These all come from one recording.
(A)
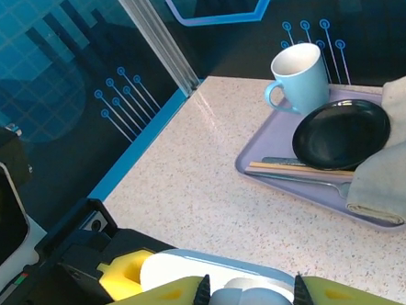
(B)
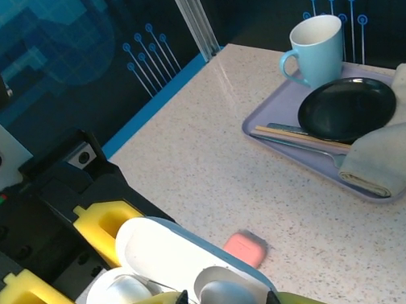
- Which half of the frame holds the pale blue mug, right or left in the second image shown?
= right
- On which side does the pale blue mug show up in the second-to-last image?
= right
